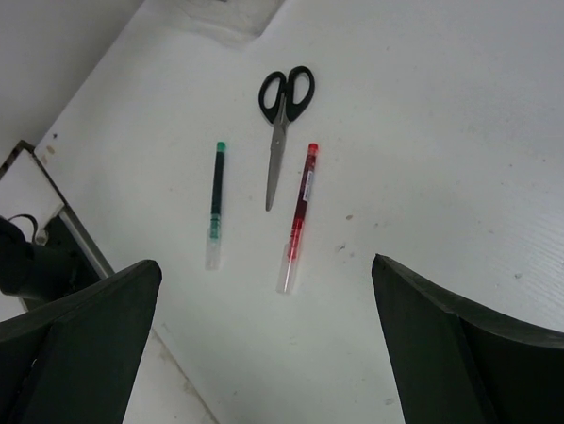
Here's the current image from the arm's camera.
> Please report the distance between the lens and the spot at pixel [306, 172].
346mm
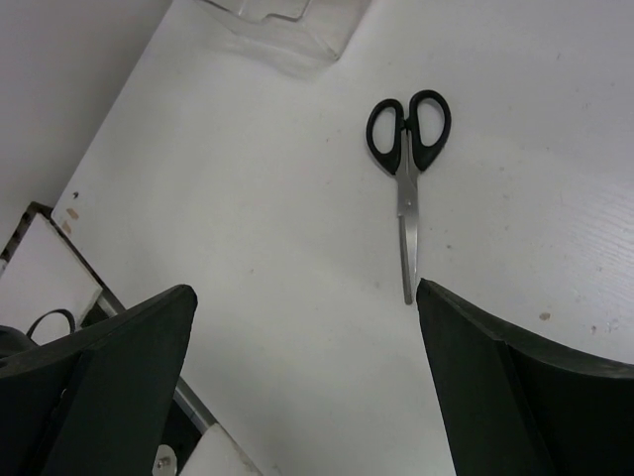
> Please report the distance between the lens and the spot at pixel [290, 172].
343mm
